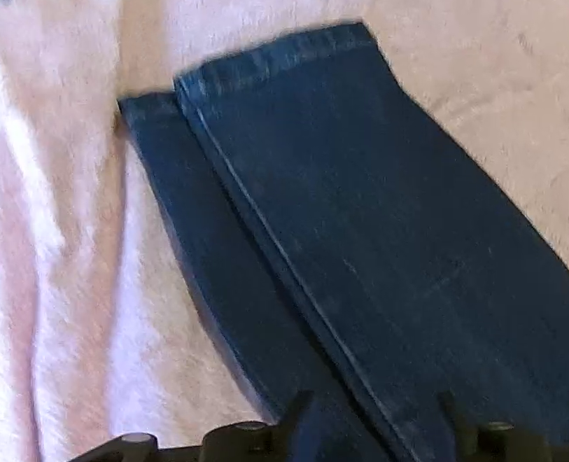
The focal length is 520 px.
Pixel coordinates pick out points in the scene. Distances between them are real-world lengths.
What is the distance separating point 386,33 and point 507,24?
0.484ft

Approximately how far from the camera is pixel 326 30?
11.97 inches

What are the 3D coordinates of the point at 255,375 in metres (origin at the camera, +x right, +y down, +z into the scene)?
(-0.012, 0.057, 0.205)

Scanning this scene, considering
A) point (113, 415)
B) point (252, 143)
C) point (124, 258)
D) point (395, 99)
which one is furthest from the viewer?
point (395, 99)

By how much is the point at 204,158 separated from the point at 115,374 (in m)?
0.108

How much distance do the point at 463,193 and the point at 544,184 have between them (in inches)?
3.86

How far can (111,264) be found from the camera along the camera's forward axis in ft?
0.700

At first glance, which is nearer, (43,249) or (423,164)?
(43,249)

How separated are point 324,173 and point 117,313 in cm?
12.0

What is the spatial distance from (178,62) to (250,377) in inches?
6.76

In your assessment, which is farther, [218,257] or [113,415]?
[218,257]

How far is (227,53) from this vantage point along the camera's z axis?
11.35 inches

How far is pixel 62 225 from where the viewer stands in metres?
0.206

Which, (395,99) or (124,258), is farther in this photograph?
(395,99)

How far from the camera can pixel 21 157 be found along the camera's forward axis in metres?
0.207

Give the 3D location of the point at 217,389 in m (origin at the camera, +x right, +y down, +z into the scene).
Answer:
(-0.028, 0.062, 0.203)

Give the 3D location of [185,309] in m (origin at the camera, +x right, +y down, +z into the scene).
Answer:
(-0.042, 0.032, 0.216)

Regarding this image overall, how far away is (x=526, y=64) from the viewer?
15.55 inches

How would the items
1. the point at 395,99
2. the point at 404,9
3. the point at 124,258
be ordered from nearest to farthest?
the point at 124,258, the point at 395,99, the point at 404,9

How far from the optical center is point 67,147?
219 mm

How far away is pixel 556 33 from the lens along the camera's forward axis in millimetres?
429

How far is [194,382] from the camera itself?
0.661 ft

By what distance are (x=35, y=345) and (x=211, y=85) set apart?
152mm
